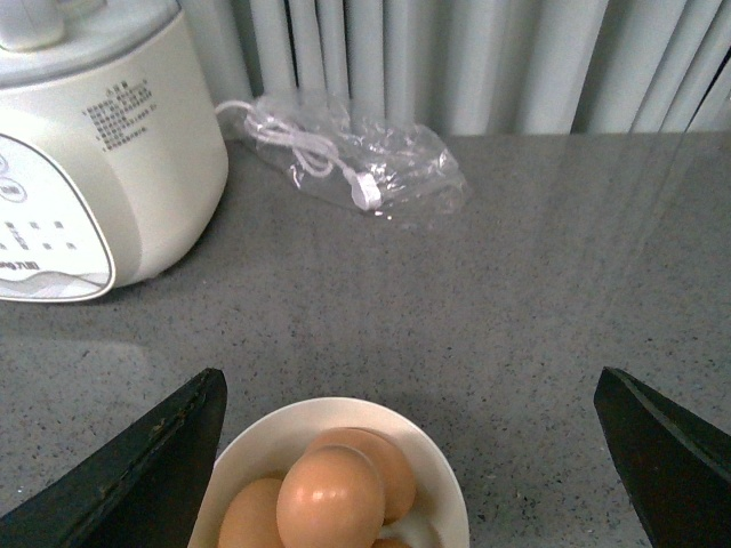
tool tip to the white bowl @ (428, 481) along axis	2.4 in.
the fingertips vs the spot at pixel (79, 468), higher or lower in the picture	Higher.
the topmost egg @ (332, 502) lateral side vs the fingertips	Left.
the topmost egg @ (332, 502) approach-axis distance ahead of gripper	1.0 in.
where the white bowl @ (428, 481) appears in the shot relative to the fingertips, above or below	Below.
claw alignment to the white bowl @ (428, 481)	Right 0.8 in / down 4.6 in.
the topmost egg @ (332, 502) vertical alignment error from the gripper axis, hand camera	Down 3.3 in.
